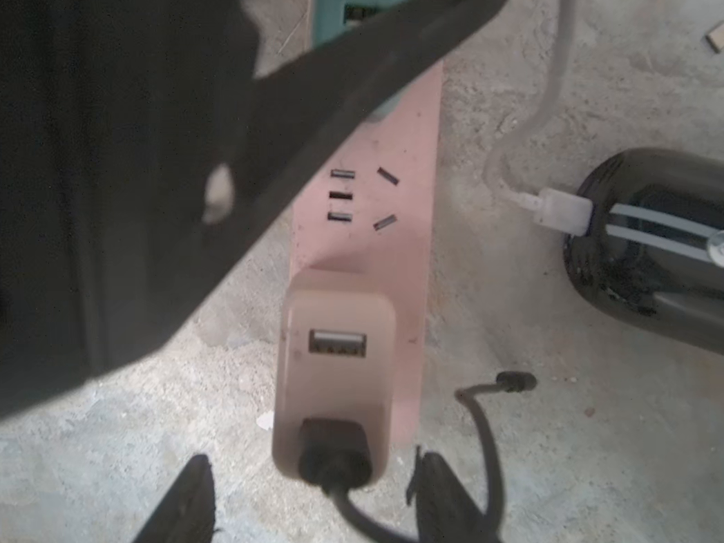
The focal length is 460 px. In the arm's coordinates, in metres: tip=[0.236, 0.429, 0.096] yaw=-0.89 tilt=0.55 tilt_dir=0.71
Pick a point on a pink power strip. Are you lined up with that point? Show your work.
Pink power strip: at (363, 233)
Going straight down, the gripper lands at: (315, 474)
Error right in the picture: about 0.014 m
Error up in the picture: about 0.047 m
Picture right, in the arm's axes = (cos(yaw), sin(yaw)) = (cos(-0.89), sin(-0.89)) = (0.629, -0.777)
Picture up, in the arm's axes = (-sin(yaw), cos(yaw)) = (0.777, 0.629)
Move = error right * picture right + error up * picture up = 0.014 * (0.629, -0.777) + 0.047 * (0.777, 0.629) = (0.045, 0.019) m
Target = tip + move = (0.236, 0.429) + (0.045, 0.019) = (0.281, 0.448) m
Length of the move = sqrt(0.045^2 + 0.019^2) = 0.049 m
Lined up (within 0.02 m)? 0.049 >= 0.02, so no
